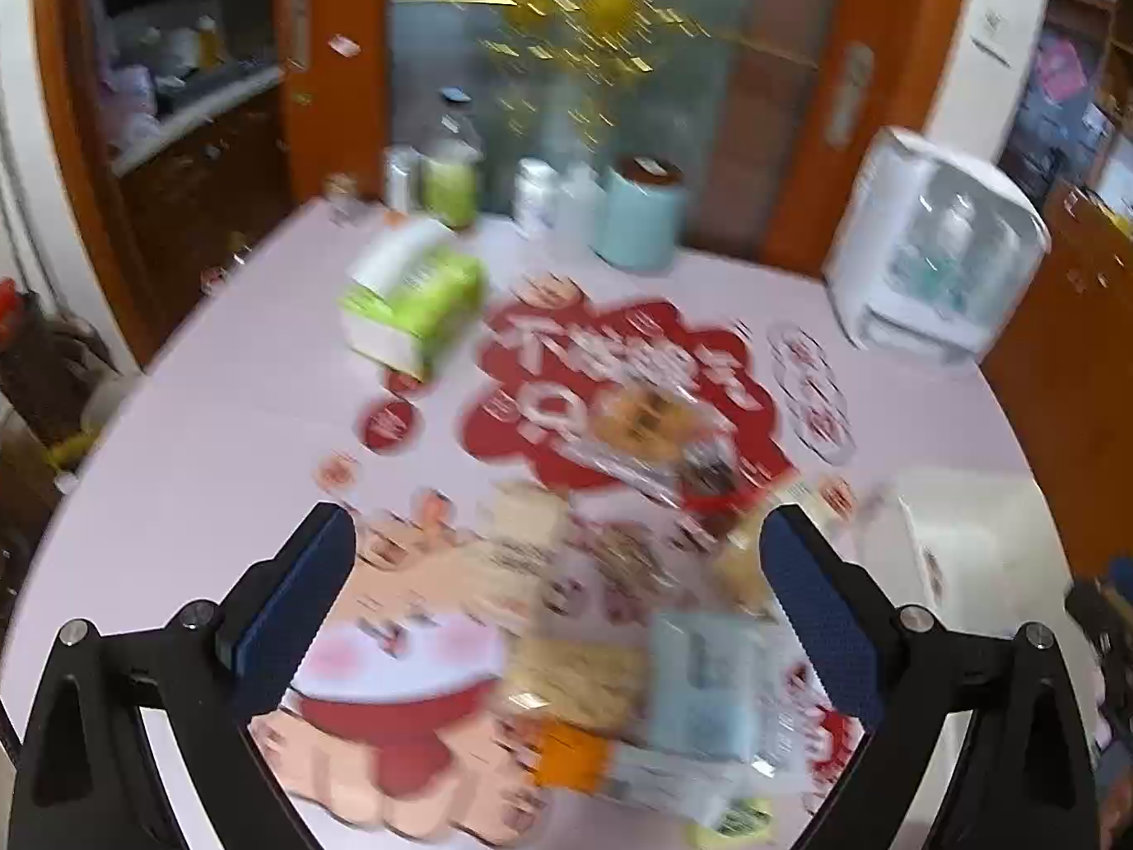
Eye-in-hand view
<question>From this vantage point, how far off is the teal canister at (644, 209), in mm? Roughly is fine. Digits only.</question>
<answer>598</answer>
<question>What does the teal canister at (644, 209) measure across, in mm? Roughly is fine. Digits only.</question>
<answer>105</answer>
